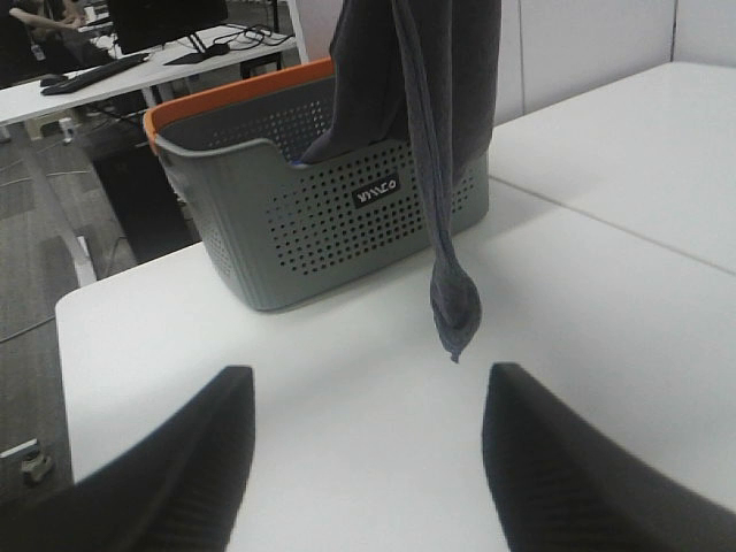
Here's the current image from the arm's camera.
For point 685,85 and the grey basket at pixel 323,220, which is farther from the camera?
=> point 685,85
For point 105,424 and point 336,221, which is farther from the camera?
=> point 336,221
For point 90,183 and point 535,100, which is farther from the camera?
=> point 90,183
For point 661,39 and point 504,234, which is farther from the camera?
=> point 661,39
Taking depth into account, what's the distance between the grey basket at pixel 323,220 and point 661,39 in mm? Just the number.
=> 905
